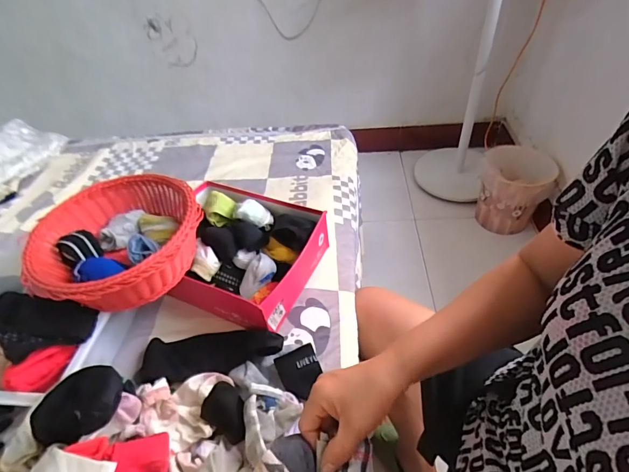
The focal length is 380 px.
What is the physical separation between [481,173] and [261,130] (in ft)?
2.583

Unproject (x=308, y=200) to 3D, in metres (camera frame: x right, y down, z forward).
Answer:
(-0.014, -0.087, 0.916)

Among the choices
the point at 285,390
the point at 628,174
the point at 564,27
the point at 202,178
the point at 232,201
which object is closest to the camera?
the point at 628,174

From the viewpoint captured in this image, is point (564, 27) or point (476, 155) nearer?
point (564, 27)

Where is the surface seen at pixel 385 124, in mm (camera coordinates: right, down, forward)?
(344, -537, 1821)

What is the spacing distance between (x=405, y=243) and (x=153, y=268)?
1.100 m

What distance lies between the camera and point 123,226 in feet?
2.315

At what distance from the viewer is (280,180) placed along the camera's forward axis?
0.997 meters

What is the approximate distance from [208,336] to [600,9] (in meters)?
1.583

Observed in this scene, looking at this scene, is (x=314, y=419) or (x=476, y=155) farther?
(x=476, y=155)

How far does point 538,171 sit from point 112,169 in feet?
4.643

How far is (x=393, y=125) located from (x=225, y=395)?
156.8cm

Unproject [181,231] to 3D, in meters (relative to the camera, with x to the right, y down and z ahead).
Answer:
(-0.213, -0.007, 0.602)

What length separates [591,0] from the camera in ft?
4.058

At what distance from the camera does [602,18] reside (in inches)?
50.25

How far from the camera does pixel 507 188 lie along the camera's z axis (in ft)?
4.105

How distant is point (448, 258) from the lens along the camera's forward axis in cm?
148.5

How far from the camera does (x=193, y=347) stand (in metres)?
0.658

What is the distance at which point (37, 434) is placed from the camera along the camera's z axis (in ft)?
1.682

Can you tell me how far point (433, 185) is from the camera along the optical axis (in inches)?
62.82

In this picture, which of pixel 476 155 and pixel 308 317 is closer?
pixel 308 317

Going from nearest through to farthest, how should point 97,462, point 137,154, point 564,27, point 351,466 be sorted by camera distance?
point 351,466, point 97,462, point 137,154, point 564,27

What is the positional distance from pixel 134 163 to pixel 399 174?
1.062 metres
